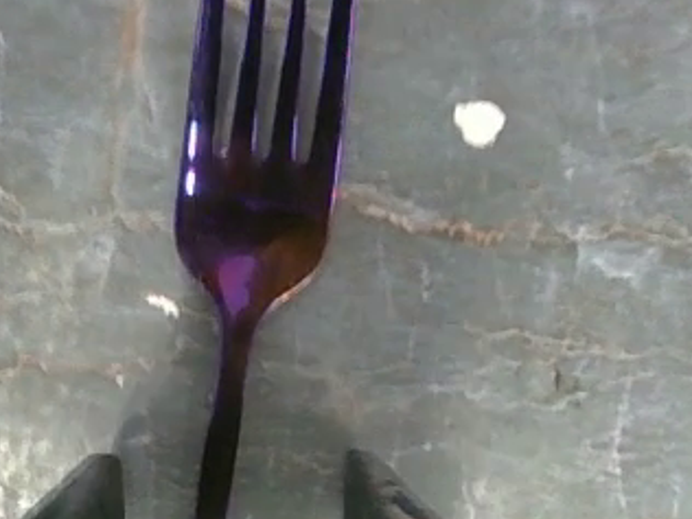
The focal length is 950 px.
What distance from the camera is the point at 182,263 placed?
0.480ft

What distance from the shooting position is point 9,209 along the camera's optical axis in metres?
0.144

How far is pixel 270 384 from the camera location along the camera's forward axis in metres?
0.149

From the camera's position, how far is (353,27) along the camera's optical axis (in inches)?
5.68

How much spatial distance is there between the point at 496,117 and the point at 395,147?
0.051ft

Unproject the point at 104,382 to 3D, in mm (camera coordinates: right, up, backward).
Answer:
(-39, -20, -147)

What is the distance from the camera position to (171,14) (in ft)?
0.468

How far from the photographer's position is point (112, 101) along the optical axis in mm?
143

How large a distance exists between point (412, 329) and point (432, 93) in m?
0.036

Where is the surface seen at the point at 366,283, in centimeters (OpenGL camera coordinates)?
(0.3, -0.4, -14.8)

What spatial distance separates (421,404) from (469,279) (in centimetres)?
2.1

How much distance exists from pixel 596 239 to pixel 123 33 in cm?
7.8

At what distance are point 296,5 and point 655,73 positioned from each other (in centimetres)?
5.3

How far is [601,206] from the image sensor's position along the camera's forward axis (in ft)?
0.488

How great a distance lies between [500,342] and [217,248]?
0.046m

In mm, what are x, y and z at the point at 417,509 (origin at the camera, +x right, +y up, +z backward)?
(8, -30, -113)

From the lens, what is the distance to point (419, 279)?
0.148m

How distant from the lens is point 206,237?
0.472 ft
